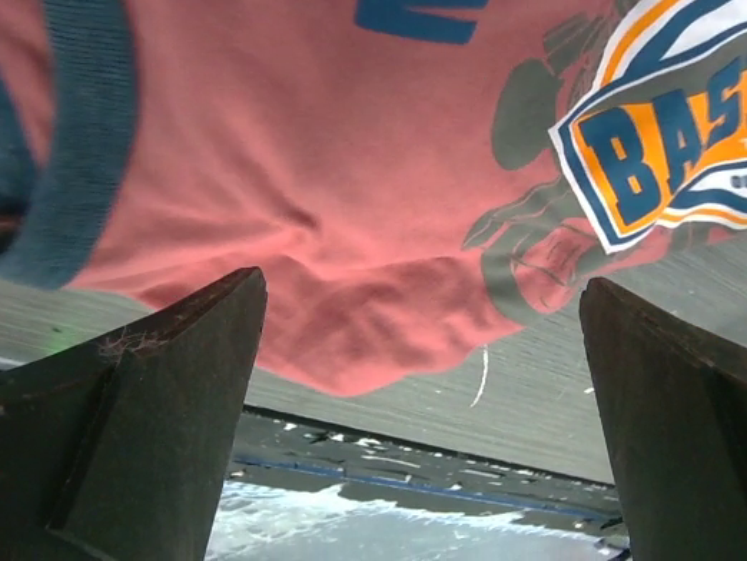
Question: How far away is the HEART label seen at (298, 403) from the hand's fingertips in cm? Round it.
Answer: Not in view

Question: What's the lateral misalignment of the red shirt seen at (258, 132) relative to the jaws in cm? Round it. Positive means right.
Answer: -4

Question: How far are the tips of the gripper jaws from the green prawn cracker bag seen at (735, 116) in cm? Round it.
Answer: No green prawn cracker bag in view

